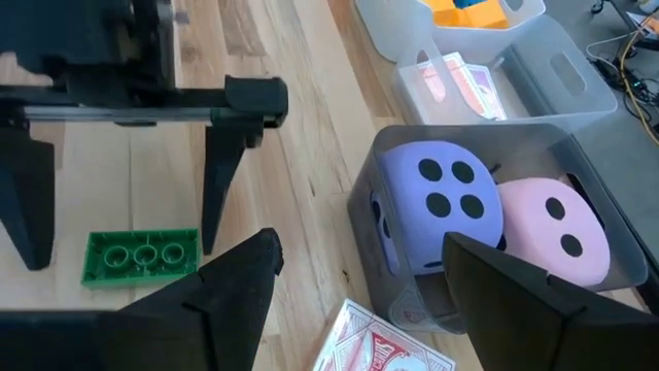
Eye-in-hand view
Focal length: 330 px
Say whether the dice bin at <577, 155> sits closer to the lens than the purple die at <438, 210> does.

no

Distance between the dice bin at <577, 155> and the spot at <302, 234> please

247 mm

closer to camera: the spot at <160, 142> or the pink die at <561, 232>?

the pink die at <561, 232>

